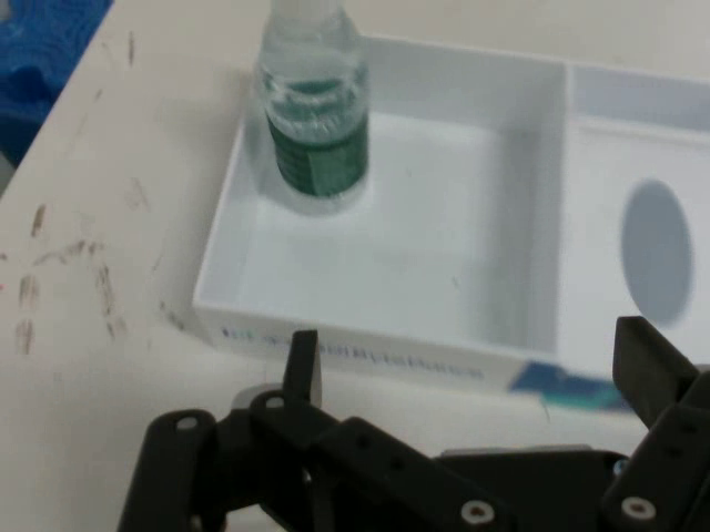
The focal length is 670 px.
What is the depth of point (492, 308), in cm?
43.4
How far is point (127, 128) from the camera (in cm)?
49.3
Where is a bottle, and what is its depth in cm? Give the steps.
Location: (314, 80)
Opposite edges: (264, 105), (367, 105)
Apparent size = 367 − 264 = 103 px
Actual size ≈ 5.6 cm
Distance from the camera = focal length × actual size / apparent size = 670 × 5.6 / 103 = 36.4 cm
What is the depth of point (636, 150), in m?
0.401
